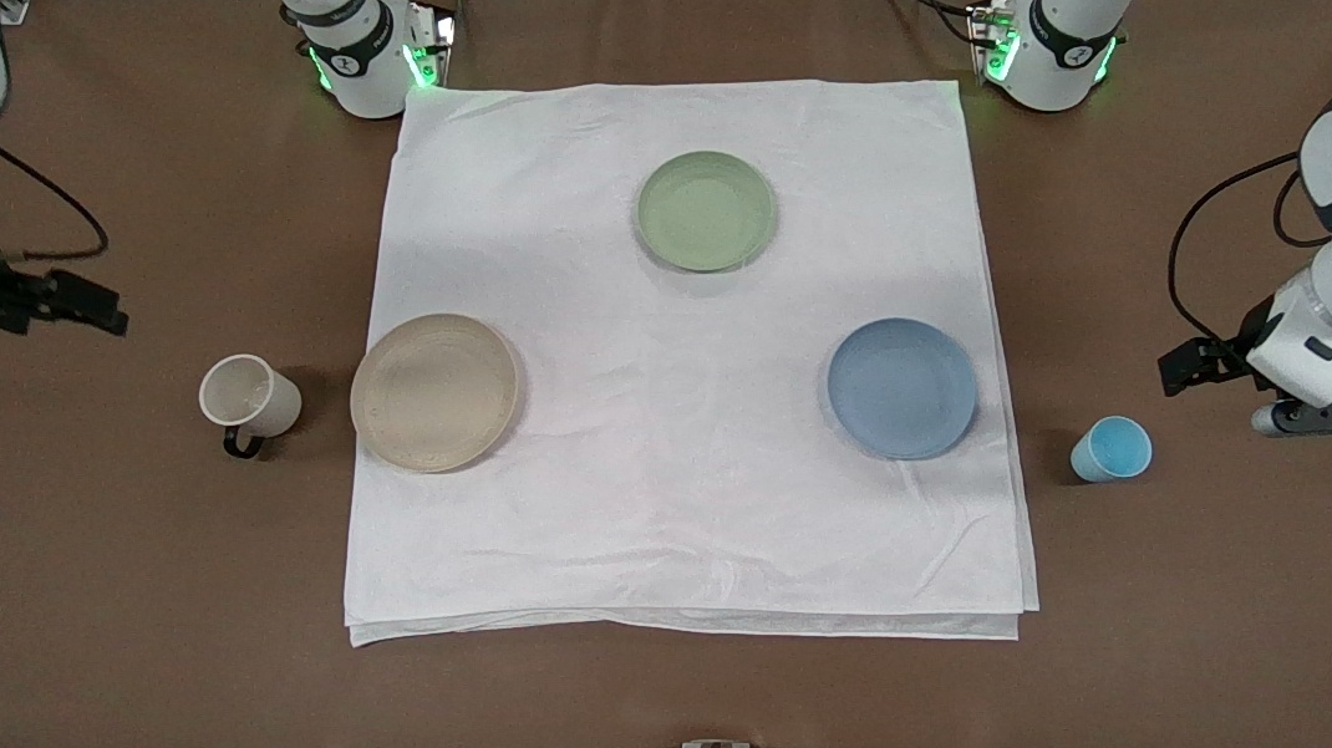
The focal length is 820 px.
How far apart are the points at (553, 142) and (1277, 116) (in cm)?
112.1
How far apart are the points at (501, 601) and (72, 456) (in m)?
0.635
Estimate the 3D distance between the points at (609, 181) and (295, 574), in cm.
68.7
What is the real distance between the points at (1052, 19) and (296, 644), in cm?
129.7
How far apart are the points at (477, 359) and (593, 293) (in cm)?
18.6
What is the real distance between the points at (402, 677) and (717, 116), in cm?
89.6
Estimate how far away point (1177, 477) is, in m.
1.073
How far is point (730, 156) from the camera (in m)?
1.232
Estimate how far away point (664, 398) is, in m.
1.117
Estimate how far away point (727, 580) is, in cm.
101.9
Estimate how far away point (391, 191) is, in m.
1.230
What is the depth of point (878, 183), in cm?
123.4
